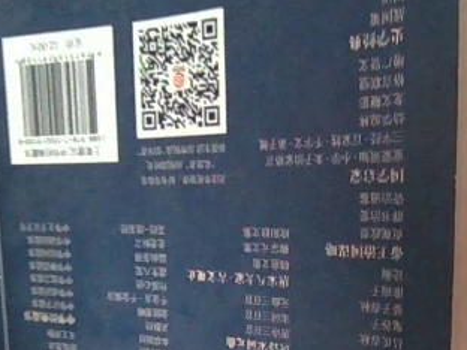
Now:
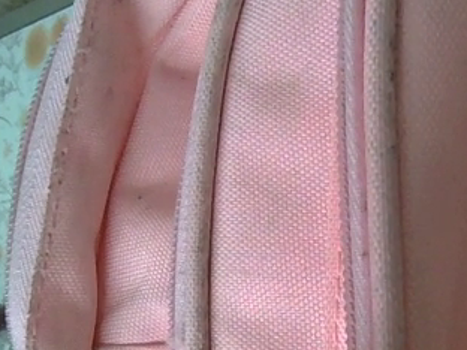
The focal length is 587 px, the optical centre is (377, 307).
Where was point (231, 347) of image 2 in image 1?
out of view
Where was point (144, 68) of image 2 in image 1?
out of view
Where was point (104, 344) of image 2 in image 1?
out of view
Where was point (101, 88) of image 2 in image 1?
out of view
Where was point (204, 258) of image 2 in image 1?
out of view
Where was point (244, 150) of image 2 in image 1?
out of view
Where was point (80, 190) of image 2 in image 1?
out of view
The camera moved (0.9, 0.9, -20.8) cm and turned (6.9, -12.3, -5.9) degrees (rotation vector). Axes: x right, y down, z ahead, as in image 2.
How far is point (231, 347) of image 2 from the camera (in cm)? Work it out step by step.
In image 1: out of view, so can't triangulate
Depth by eye ≈ 10.3 cm
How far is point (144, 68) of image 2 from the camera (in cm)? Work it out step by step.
In image 1: out of view, so can't triangulate
Depth by eye ≈ 12.1 cm
